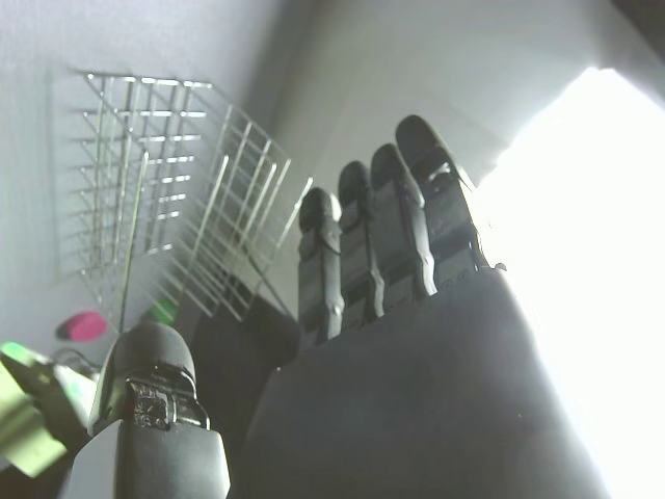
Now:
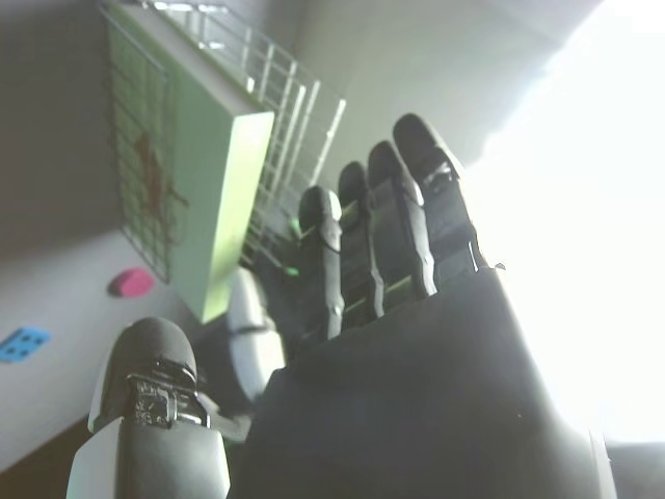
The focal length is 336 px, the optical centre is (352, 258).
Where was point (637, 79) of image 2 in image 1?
[571, 178]
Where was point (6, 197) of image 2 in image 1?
out of view
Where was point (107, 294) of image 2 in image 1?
[56, 338]
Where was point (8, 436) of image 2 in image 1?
out of view
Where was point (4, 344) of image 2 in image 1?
out of view
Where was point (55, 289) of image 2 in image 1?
[0, 331]
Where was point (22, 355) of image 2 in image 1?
out of view
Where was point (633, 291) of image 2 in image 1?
[574, 362]
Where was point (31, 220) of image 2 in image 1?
out of view
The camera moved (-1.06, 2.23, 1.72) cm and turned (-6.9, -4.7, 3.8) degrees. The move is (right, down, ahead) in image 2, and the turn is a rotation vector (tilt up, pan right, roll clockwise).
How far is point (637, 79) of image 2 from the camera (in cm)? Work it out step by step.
In image 1: (571, 178)
Lens distortion: too large to triangulate
Estimated depth ≈ 29.1 cm
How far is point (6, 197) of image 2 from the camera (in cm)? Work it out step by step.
In image 1: out of view, so can't triangulate
Estimated depth ≈ 25.5 cm
